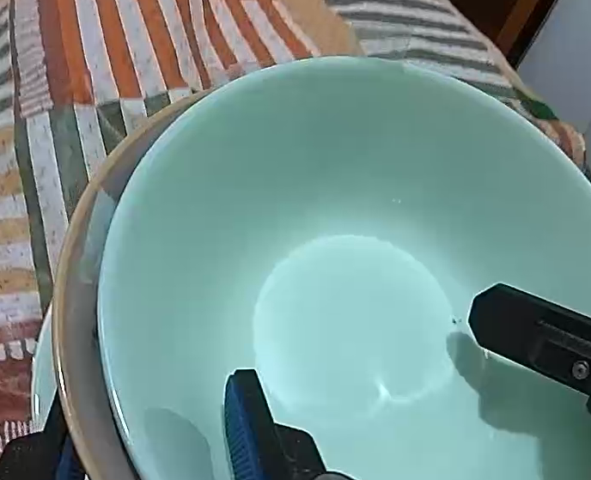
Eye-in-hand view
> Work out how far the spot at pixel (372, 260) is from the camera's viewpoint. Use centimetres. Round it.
Approximately 17 centimetres
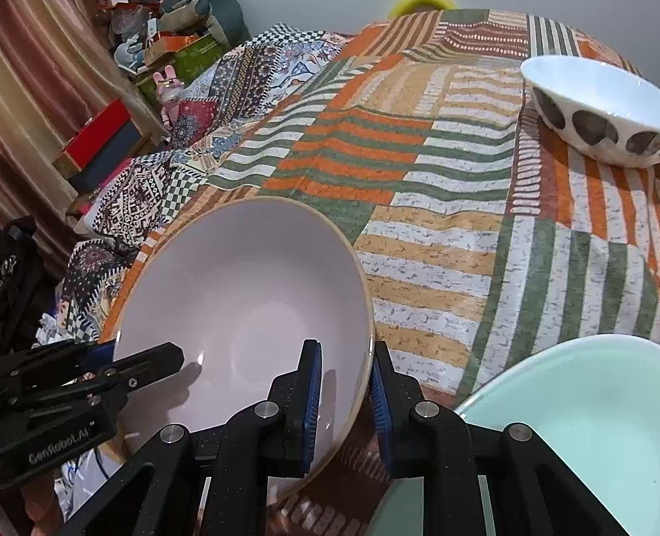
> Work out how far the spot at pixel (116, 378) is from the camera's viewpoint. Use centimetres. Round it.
Approximately 12 centimetres
